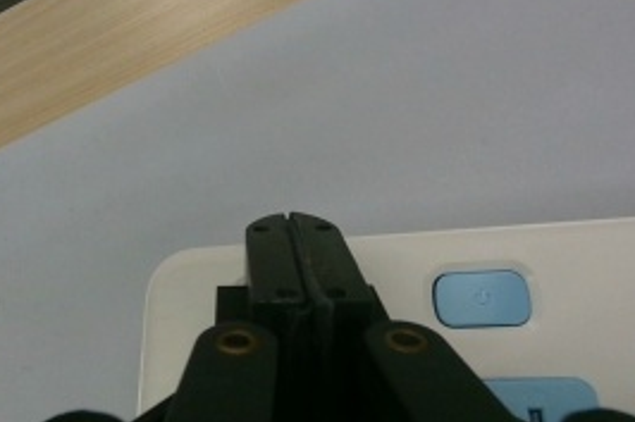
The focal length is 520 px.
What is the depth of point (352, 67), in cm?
16.7
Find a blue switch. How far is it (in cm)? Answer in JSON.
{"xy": [483, 296], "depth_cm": 10.5}
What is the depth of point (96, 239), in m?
0.167
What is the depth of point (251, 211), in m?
0.157
